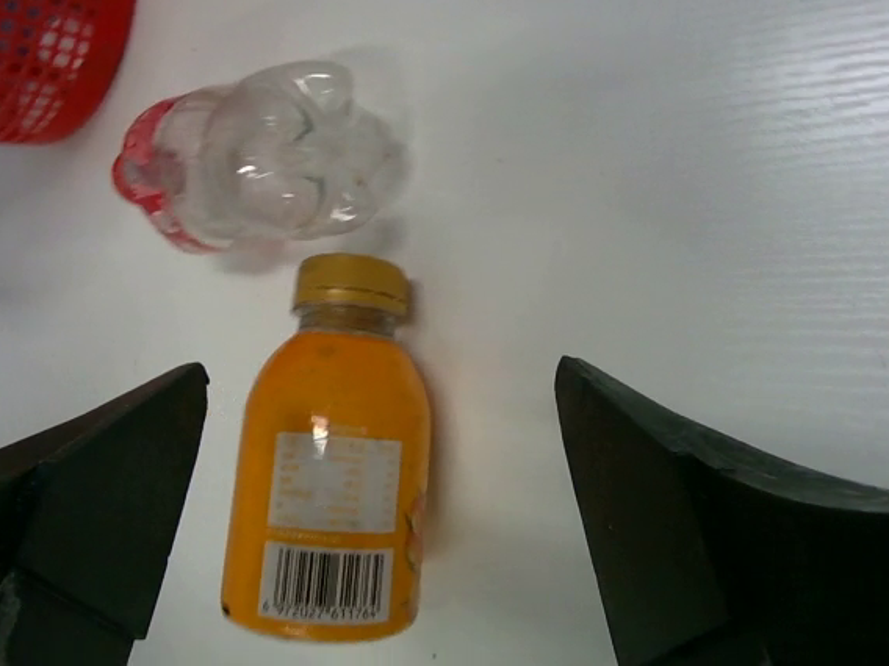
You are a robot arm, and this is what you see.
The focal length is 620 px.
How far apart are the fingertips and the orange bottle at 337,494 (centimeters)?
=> 4.6 cm
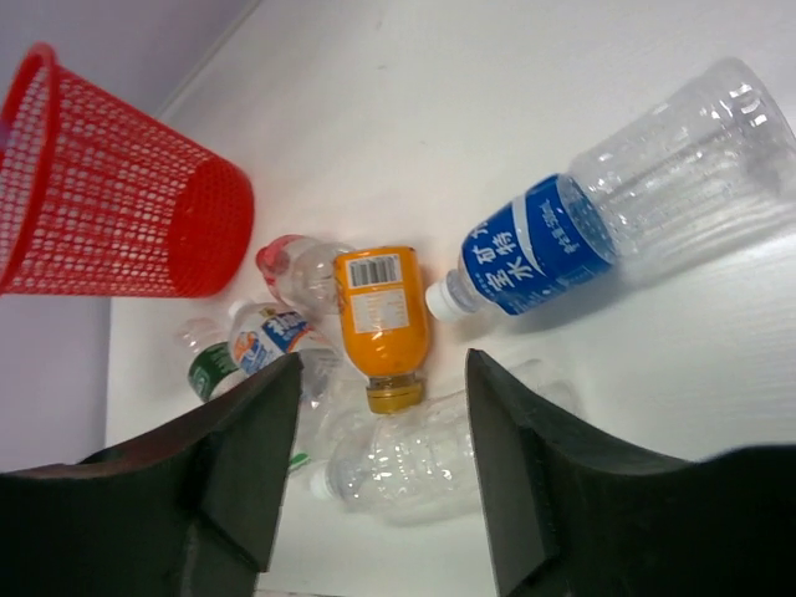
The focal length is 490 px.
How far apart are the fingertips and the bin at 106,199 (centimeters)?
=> 39.9 cm
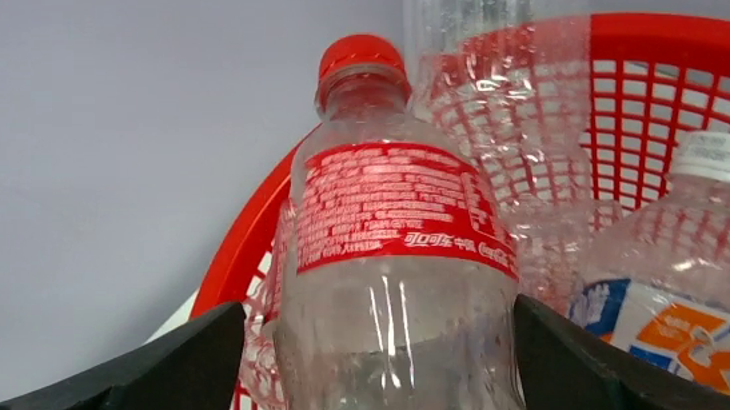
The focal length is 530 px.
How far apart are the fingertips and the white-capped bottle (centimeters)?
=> 10.5 cm
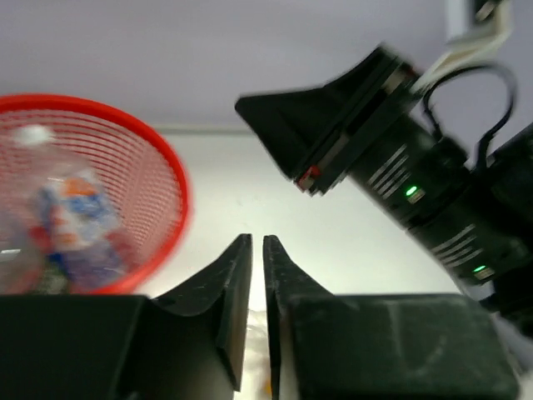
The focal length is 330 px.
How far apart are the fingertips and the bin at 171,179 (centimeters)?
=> 26.0 cm
